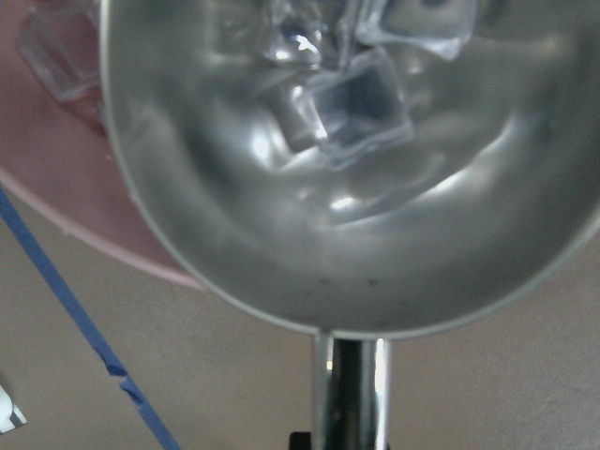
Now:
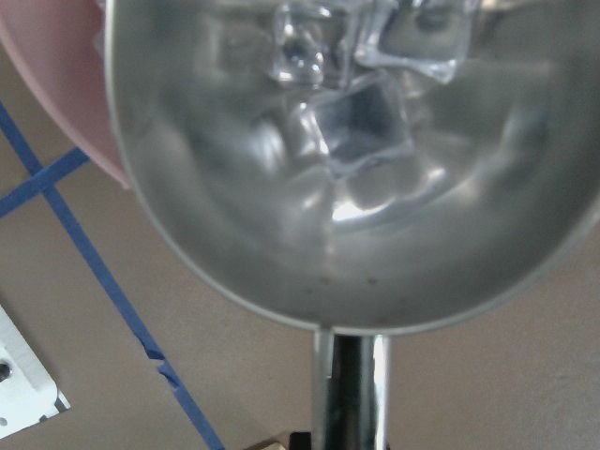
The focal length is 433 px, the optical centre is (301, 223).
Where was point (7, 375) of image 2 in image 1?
out of view
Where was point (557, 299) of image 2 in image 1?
[549, 322]
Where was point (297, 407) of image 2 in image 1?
[270, 427]
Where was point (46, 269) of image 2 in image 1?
out of view
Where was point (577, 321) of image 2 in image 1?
[569, 345]
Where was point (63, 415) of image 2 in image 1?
[19, 430]
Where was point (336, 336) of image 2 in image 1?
moved
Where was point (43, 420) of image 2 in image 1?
out of view
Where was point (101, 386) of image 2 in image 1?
[60, 402]
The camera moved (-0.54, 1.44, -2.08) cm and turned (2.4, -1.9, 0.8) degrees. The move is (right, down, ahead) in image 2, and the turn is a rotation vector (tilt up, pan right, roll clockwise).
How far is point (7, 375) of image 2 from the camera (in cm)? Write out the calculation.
Match in image 1: out of view, so can't triangulate
Estimated depth ≈ 26.9 cm
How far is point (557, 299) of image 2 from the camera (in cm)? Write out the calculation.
Match in image 1: (549, 322)
Lens distortion: small
Without the rotation = (549, 322) rotated by (-2.4, 1.9, -0.8) degrees = (573, 340)
Shift in y = 340 − 299 = 41 px
Pixels from centre = 340 − 223 = 117 px
Depth = (focal length × move down − pixels from centre × move ahead) / shift = (433 × 1.44 − 117 × (-2.08)) / 41 = (623.52 − (-243.36)) / 41 = 866.88 / 41 = 21.1 cm
